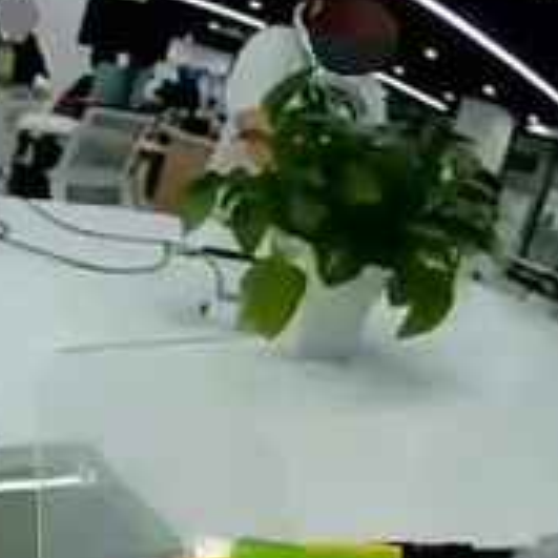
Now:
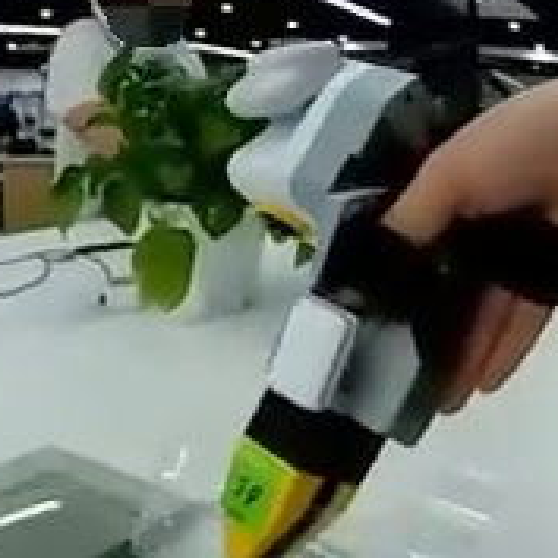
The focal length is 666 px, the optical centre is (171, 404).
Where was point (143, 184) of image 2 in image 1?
[274, 210]
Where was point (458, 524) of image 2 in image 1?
out of view
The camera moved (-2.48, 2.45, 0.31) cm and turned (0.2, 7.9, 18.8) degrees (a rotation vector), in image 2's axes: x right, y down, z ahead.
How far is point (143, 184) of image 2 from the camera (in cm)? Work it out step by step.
Match in image 1: (274, 210)
Lens distortion: too large to triangulate
Depth by eye: about 68.8 cm
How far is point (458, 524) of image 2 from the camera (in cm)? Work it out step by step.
Match in image 1: out of view, so can't triangulate
Depth by eye: about 36.7 cm
